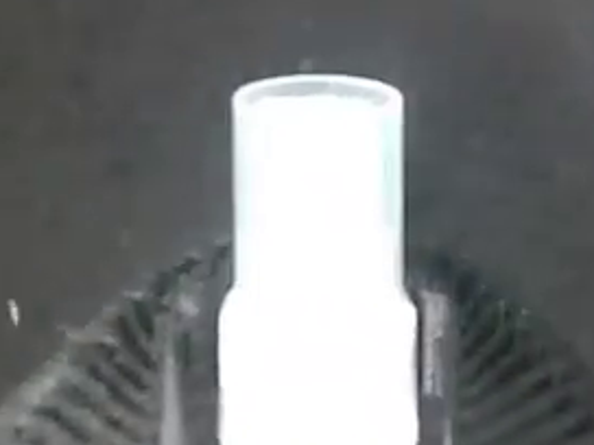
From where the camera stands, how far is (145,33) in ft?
0.430

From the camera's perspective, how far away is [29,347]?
0.499ft

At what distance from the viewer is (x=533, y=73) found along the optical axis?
0.127 m

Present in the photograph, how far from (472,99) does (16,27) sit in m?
0.061

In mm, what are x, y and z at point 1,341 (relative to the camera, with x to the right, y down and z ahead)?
(-44, 17, 152)

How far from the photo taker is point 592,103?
5.02 inches

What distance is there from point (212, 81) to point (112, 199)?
0.075 feet

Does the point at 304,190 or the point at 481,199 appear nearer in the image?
the point at 304,190

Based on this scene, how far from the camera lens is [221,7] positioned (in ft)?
0.421

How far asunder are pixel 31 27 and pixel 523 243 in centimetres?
7.3

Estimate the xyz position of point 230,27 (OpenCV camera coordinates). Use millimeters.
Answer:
(-9, -26, 129)

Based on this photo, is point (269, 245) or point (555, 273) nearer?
point (269, 245)

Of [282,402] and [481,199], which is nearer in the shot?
[282,402]

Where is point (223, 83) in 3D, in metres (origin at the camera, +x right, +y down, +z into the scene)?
(-0.010, -0.019, 0.132)

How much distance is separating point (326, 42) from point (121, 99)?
0.029 metres

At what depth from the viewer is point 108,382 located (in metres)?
0.105

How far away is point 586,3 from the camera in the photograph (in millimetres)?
123

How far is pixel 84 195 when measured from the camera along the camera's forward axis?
0.464 ft

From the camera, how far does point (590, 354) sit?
0.464ft

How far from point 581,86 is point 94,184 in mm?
68
